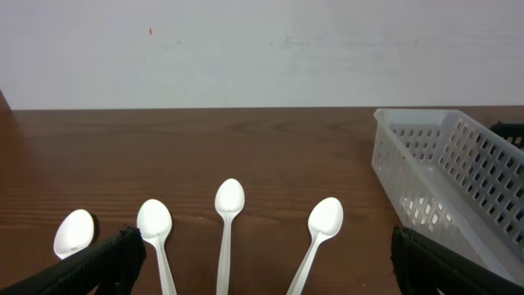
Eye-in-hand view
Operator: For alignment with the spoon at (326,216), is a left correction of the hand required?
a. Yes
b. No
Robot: b
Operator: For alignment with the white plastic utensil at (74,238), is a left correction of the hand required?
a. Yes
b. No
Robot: a
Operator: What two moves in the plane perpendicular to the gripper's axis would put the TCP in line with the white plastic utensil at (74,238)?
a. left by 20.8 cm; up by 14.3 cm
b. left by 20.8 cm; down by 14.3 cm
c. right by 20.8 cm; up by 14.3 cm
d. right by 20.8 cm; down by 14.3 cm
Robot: b
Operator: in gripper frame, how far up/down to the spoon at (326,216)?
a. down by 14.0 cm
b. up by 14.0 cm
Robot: a
